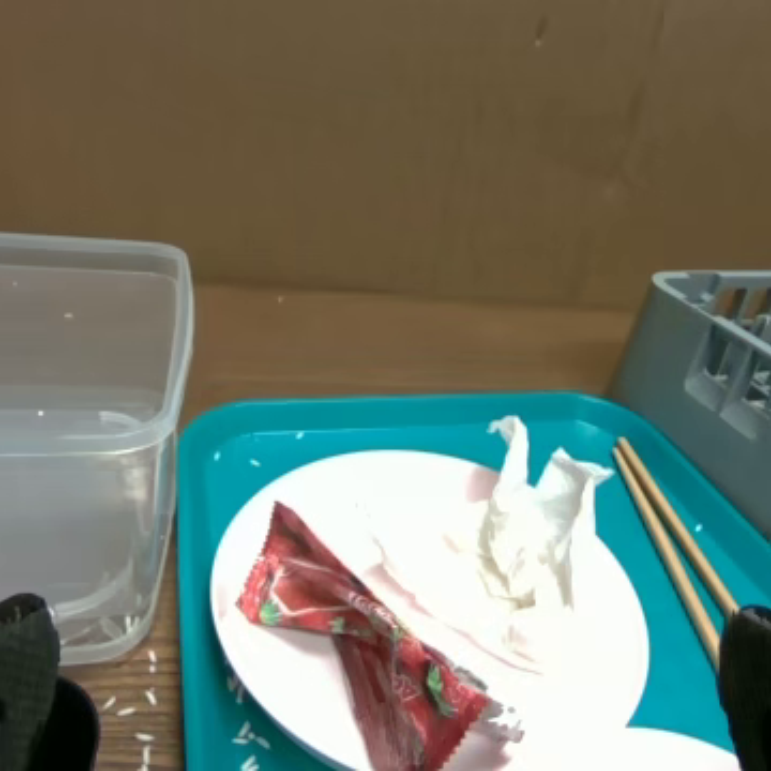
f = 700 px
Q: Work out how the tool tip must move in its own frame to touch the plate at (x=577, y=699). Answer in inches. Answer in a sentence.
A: The hand-frame displacement from the fingertips to the plate at (x=577, y=699) is 3 in right, 6 in down and 5 in forward.
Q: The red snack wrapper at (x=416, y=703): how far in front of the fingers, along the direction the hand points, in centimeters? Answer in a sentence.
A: Counting only the direction the gripper points, the red snack wrapper at (x=416, y=703) is ahead of the jaw tips by 10 cm.
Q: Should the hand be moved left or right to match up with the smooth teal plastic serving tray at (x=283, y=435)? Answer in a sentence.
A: The side of the gripper that the smooth teal plastic serving tray at (x=283, y=435) is on is the left.
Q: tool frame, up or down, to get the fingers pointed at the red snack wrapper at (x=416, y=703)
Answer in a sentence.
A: In the gripper frame, pointing straight at the red snack wrapper at (x=416, y=703) requires the gripper to move down.
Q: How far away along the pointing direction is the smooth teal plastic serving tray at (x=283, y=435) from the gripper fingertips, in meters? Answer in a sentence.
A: Along the gripper's pointing direction, the smooth teal plastic serving tray at (x=283, y=435) lies ahead of the fingertips by 0.28 m.
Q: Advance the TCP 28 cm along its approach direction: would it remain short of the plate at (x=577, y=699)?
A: Nope
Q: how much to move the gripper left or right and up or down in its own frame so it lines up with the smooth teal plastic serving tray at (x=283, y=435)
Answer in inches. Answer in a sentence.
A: To line the gripper up with the smooth teal plastic serving tray at (x=283, y=435) in its own frame, it should move 3 in left and 5 in down.
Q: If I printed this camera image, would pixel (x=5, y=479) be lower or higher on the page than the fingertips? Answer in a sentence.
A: In the camera image, pixel (x=5, y=479) appears higher than the fingertips.
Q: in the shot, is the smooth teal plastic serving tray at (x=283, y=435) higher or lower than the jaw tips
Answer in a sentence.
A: In the shot, the smooth teal plastic serving tray at (x=283, y=435) appears higher than the jaw tips.
